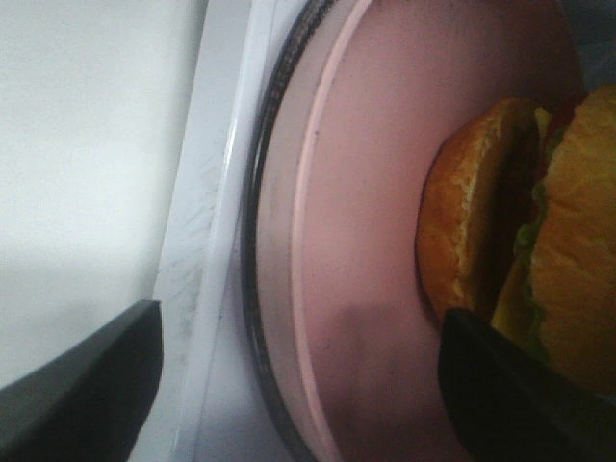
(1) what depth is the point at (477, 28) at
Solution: 19.7 centimeters
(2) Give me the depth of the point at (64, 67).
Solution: 15.2 centimeters
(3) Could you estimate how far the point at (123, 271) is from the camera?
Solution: 16.5 centimeters
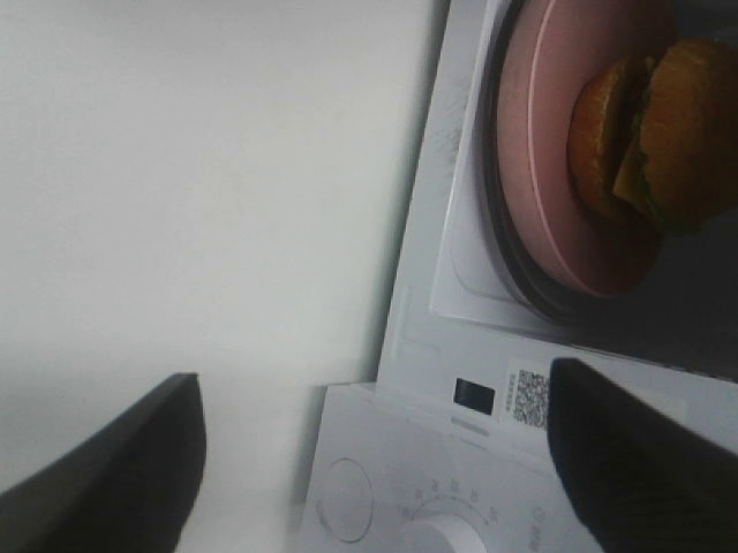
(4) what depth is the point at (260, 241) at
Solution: 27.7 centimeters
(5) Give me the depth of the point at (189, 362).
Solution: 26.0 centimeters
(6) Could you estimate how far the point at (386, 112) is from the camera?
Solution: 32.0 centimeters
